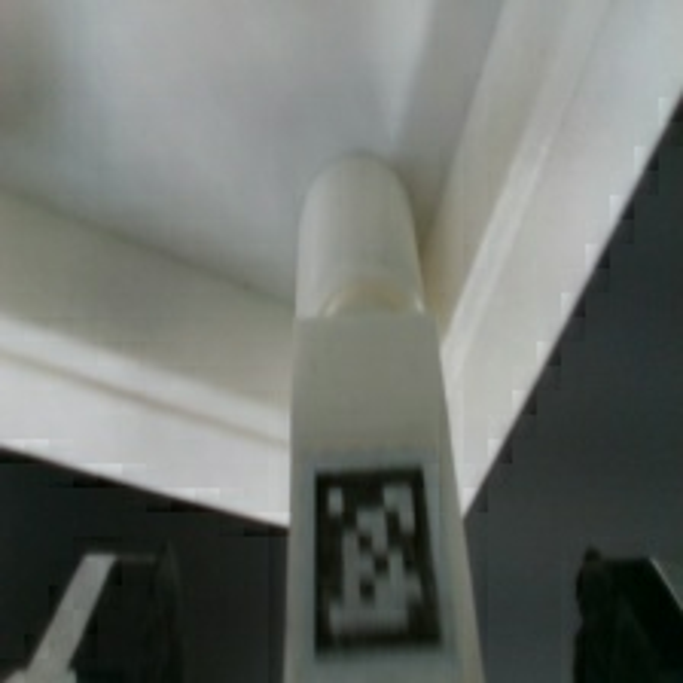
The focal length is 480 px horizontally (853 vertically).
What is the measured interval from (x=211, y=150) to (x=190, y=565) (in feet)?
0.394

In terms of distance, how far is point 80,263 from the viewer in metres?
0.127

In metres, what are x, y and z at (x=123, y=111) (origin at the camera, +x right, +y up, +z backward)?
(-0.055, 0.031, -0.120)

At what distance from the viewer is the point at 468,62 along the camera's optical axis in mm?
117

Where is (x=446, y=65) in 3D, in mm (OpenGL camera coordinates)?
(24, 37, -117)

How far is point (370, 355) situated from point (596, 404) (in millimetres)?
114

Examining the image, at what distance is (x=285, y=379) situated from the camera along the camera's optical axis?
0.133 m

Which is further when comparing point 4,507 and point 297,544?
point 4,507

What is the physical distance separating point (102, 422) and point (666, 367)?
7.08 inches

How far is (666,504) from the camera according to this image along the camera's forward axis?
0.200 m

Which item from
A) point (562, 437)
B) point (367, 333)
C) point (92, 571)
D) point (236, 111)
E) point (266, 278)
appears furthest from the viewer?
point (562, 437)

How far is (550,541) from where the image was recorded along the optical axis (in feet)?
0.680

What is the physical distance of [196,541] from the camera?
20.0 cm

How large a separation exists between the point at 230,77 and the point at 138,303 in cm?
4.2

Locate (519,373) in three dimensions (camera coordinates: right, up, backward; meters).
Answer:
(0.044, -0.005, -0.123)

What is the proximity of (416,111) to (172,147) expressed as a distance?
6.3 cm

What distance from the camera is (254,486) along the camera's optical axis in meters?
0.140

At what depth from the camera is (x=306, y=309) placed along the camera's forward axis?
0.114 m

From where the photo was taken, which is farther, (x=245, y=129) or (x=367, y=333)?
(x=245, y=129)

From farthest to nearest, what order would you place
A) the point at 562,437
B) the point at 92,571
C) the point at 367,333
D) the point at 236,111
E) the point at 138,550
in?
1. the point at 138,550
2. the point at 562,437
3. the point at 236,111
4. the point at 367,333
5. the point at 92,571

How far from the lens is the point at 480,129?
11.2cm

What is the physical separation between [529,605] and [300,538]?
182 millimetres

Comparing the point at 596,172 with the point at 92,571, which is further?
the point at 596,172
